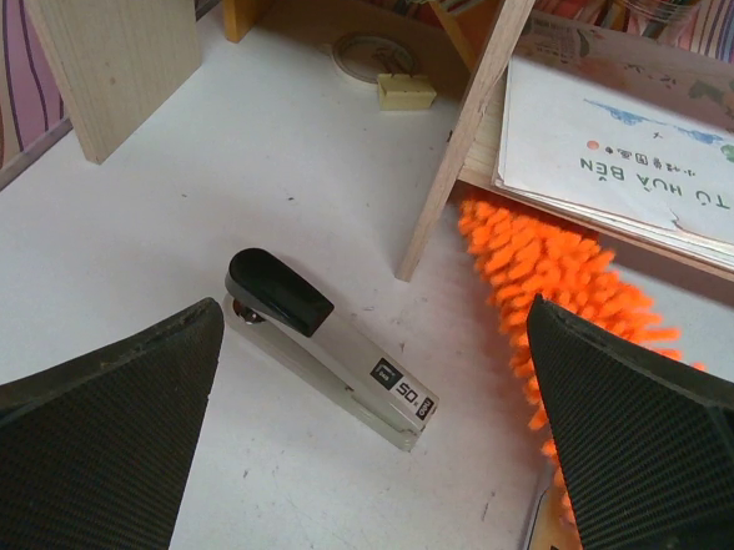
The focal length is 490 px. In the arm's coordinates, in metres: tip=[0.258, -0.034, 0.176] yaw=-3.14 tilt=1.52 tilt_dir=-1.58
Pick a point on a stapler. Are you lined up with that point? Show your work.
Stapler: at (275, 307)
Where the gripper would land if it went straight down: (318, 454)
Error right in the picture: about -0.034 m
Error up in the picture: about 0.064 m
Picture right, in the arm's axes = (cos(yaw), sin(yaw)) = (cos(-3.14), sin(-3.14)) = (-1.000, -0.002)
Picture up, in the arm's axes = (-sin(yaw), cos(yaw)) = (0.002, -1.000)
Move = error right * picture right + error up * picture up = -0.034 * (-1.000, -0.002) + 0.064 * (0.002, -1.000) = (0.034, -0.064) m
Target = tip + move = (0.258, -0.034) + (0.034, -0.064) = (0.292, -0.098) m
Distance to move = sqrt(0.034^2 + (-0.064)^2) = 0.072 m
Lined up (within 0.02 m)? 0.072 >= 0.02, so no
